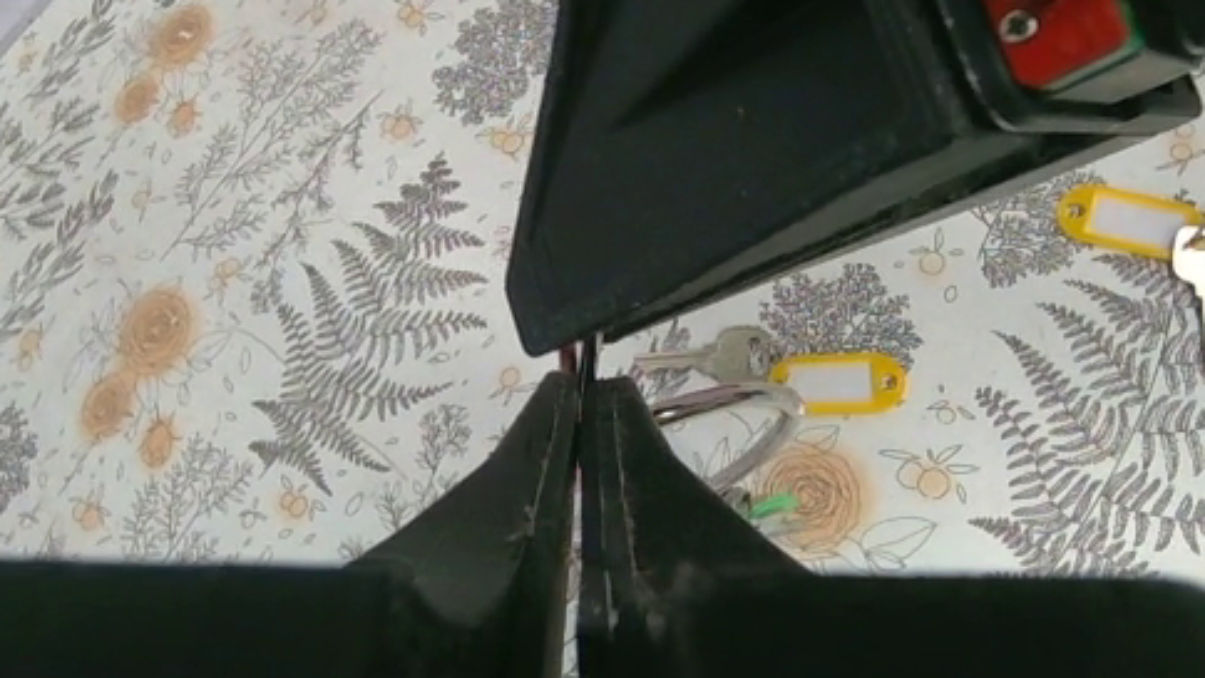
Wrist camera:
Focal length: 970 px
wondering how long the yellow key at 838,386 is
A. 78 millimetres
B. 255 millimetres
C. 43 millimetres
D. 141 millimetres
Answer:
C. 43 millimetres
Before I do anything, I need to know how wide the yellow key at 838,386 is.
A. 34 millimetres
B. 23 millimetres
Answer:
B. 23 millimetres
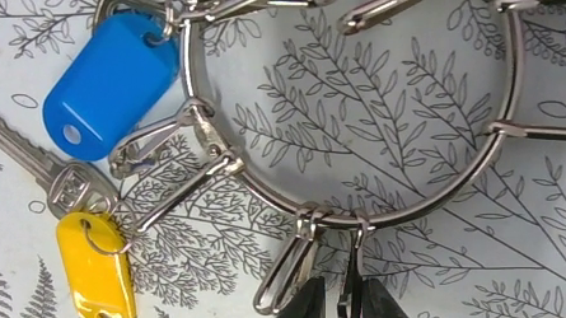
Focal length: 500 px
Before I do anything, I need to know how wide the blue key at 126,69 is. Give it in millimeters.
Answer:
22 millimetres
